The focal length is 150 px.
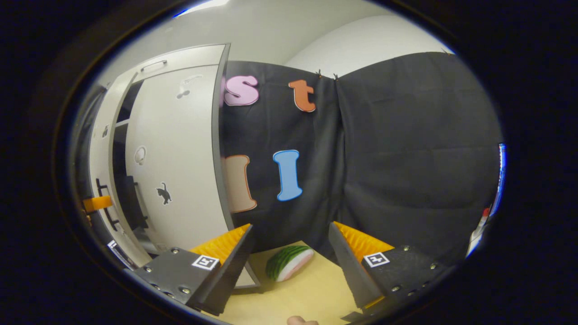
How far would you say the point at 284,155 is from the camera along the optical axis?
75.5 cm

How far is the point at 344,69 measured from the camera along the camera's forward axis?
1055 mm

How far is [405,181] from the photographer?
58.3 centimetres

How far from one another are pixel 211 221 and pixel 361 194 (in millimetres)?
816

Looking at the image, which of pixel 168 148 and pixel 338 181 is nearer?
pixel 168 148

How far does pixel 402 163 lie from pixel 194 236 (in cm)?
91.8

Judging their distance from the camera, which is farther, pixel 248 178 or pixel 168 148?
pixel 248 178

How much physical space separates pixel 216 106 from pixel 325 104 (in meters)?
0.793

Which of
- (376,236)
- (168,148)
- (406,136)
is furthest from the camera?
(376,236)

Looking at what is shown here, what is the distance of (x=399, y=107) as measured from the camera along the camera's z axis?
0.587 metres

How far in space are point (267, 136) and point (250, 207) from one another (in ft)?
1.360

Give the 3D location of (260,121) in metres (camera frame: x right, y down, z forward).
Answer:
(-0.148, -0.258, 0.690)

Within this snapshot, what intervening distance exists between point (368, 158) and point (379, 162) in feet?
0.265

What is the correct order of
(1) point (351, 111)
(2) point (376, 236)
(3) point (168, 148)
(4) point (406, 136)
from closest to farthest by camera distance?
(3) point (168, 148), (4) point (406, 136), (2) point (376, 236), (1) point (351, 111)

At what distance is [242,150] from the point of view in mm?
654

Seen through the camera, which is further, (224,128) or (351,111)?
(351,111)

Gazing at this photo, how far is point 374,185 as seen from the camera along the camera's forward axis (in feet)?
2.422

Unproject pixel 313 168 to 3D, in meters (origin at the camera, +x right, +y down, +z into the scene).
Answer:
(0.141, 0.014, 0.839)

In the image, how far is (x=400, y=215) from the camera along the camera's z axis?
584 millimetres

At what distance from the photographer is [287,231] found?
2.551ft

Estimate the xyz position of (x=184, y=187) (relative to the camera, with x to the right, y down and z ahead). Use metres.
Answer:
(-0.225, 0.052, 0.248)

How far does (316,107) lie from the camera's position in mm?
859

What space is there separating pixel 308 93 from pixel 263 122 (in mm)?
407
